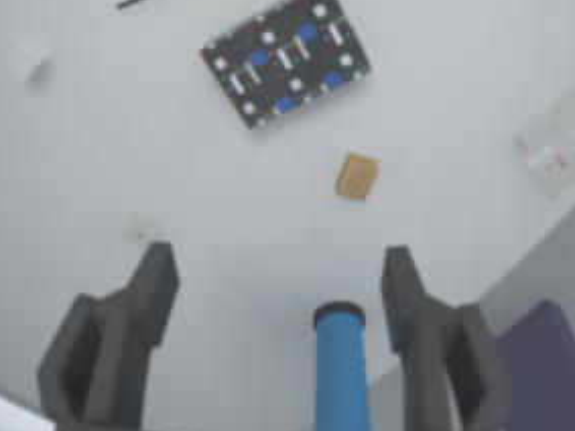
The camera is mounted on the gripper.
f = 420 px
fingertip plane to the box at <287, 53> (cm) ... 27.8
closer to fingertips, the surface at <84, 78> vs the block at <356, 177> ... block at <356, 177>
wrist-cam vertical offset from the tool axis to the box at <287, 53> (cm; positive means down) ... -1.3
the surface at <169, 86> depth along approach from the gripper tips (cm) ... 33.6
